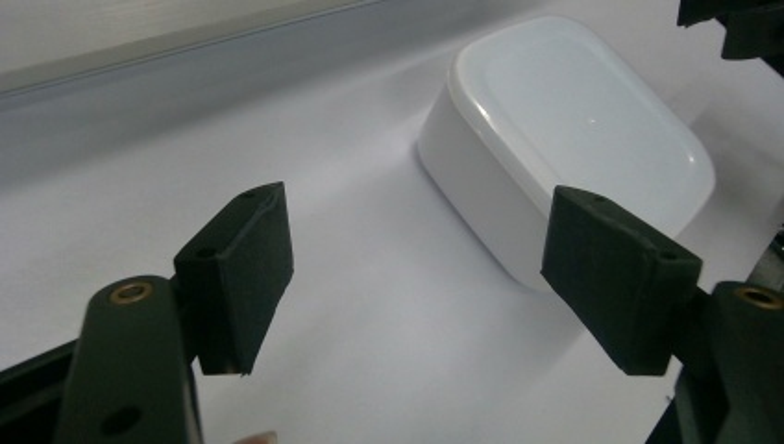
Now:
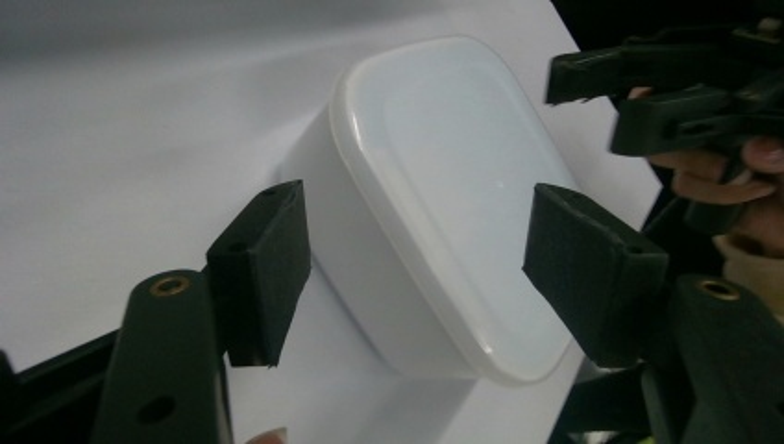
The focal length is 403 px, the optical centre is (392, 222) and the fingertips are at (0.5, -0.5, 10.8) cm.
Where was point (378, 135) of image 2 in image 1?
[485, 94]
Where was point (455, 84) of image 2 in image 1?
[547, 50]
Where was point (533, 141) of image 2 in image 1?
[627, 86]
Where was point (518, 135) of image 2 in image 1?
[610, 83]
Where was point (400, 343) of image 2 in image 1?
[518, 258]
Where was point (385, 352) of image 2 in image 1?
[507, 265]
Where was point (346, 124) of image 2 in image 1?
[462, 89]
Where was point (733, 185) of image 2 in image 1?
out of view
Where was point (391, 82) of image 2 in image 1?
[491, 56]
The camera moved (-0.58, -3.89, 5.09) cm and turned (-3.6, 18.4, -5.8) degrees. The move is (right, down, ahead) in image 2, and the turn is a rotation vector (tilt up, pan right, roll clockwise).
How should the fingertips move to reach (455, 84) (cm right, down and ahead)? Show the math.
In image 1: (547, 50)
Lens distortion: small
With the camera's turn undone = (547, 50) rotated by (3.6, -18.4, 5.8) degrees = (430, 43)
Shift in y = 43 - 84 = -41 px
Pixels from centre = 43 - 222 = -179 px
Depth = (focal length * move down - pixels from centre * move ahead) / shift = (403 * (-3.89) - (-179) * 5.09) / (-41) = (-1567.67 - (-911.11)) / (-41) = -656.56 / (-41) = 16.0 cm
Right of the camera = (x - centre x) * depth / focal length = (455 - 392) * 16.0 / 403 = 2.5 cm
Down from the camera = (y - centre y) * depth / focal length = (84 - 222) * 16.0 / 403 = -5.5 cm
Offset = (right, down, depth) - fingertips = (2.5, -5.5, 16.0) - (0.5, -0.5, 10.8) = (2.0, -5.0, 5.2) cm
Would the fingertips close on that exact spot? no
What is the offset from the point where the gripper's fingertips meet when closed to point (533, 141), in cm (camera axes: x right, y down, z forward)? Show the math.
In image 1: (627, 86)
Lens distortion: small
With the camera's turn undone = (627, 86) rotated by (3.6, -18.4, 5.8) degrees = (491, 92)
Shift in y = 92 - 141 = -49 px
Pixels from centre = 92 - 222 = -130 px
Depth = (focal length * move down - pixels from centre * move ahead) / shift = (403 * (-3.89) - (-130) * 5.09) / (-49) = (-1567.67 - (-661.7)) / (-49) = -905.97 / (-49) = 18.5 cm
Right of the camera = (x - centre x) * depth / focal length = (533 - 392) * 18.5 / 403 = 6.5 cm
Down from the camera = (y - centre y) * depth / focal length = (141 - 222) * 18.5 / 403 = -3.7 cm
Offset = (right, down, depth) - fingertips = (6.5, -3.7, 18.5) - (0.5, -0.5, 10.8) = (6.0, -3.2, 7.7) cm
Would the fingertips close on that exact spot? no
